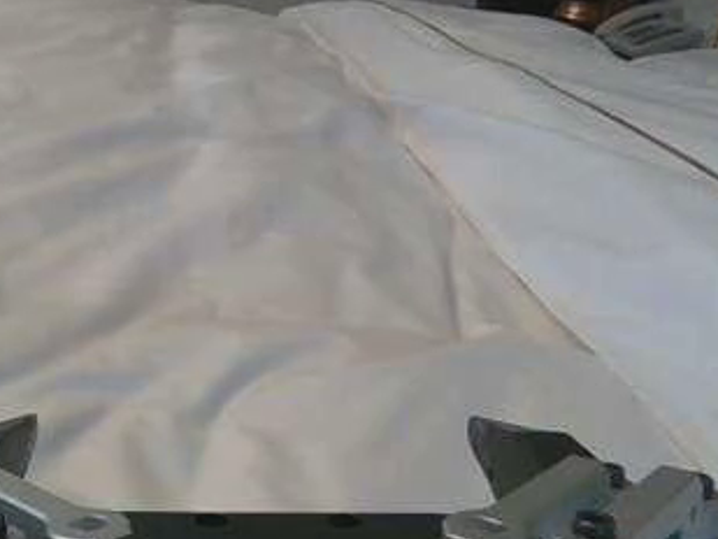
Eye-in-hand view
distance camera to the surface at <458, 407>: 0.423 m
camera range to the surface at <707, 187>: 0.606 m
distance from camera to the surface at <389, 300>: 0.547 m
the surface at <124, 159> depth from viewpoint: 0.649 m
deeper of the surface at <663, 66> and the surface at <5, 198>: the surface at <663, 66>
